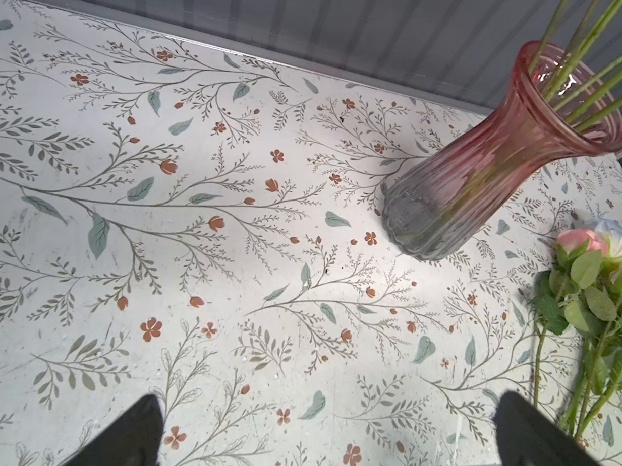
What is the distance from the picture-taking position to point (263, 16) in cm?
45.3

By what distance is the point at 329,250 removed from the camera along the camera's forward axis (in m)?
0.371

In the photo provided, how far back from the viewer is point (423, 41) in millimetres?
494

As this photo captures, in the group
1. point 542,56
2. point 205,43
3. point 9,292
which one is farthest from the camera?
point 205,43

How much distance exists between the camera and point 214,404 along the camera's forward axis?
0.283 meters

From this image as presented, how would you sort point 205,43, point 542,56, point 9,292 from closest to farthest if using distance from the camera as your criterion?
point 542,56 → point 9,292 → point 205,43

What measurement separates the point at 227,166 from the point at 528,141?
28.5cm

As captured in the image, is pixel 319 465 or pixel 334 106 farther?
pixel 334 106

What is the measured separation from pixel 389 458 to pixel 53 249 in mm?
332

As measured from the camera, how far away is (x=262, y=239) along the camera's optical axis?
1.154 feet

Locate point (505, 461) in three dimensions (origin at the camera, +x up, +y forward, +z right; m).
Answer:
(-0.058, 0.091, 0.053)

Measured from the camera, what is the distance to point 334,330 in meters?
0.338

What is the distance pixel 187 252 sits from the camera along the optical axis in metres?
0.324

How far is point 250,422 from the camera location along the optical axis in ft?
0.938

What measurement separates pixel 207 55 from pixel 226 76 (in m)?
0.036

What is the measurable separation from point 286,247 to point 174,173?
133mm

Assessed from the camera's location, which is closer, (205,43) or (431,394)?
(431,394)

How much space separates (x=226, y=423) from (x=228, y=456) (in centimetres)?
2.1

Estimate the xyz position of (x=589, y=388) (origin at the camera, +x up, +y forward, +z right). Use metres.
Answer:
(-0.168, 0.382, 0.322)

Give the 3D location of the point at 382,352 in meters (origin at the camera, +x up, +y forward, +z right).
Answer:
(-0.112, 0.343, 0.072)

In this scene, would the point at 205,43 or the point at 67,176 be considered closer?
the point at 67,176

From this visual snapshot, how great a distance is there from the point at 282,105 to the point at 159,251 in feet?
0.752

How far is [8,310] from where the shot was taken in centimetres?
26.8
